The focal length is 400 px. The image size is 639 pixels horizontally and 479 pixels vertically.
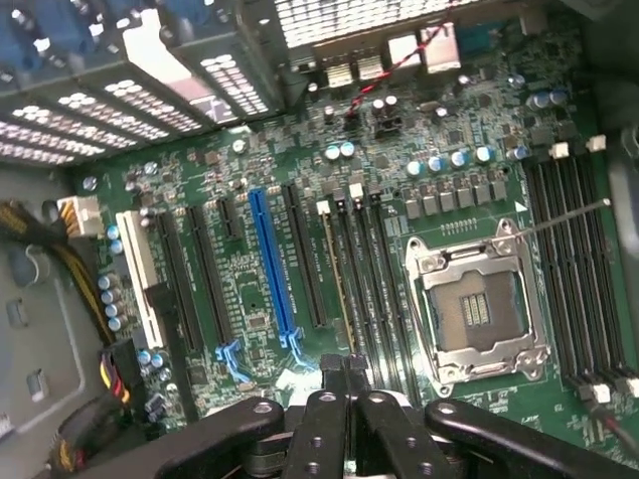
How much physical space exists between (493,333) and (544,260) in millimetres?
54

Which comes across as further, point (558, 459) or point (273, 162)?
point (273, 162)

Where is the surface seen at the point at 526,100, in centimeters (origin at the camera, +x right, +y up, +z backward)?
(12.4, 8.3, -23.6)

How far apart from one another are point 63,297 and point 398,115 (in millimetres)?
228

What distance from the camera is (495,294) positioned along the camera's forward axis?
241mm

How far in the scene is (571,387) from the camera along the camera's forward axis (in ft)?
0.779

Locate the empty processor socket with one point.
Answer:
(480,304)

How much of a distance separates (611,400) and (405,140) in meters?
0.206

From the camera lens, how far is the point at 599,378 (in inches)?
9.21

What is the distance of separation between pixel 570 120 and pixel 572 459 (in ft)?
0.716

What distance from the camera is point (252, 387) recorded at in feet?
0.837

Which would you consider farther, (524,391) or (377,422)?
(524,391)

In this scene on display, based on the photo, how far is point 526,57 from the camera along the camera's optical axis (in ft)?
0.771

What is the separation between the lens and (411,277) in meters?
0.244

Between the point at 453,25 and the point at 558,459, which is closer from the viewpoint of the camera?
the point at 558,459

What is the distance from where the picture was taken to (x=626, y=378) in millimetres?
228

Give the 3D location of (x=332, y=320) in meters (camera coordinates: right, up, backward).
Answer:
(0.008, -0.051, -0.250)

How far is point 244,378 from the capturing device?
23.9 centimetres
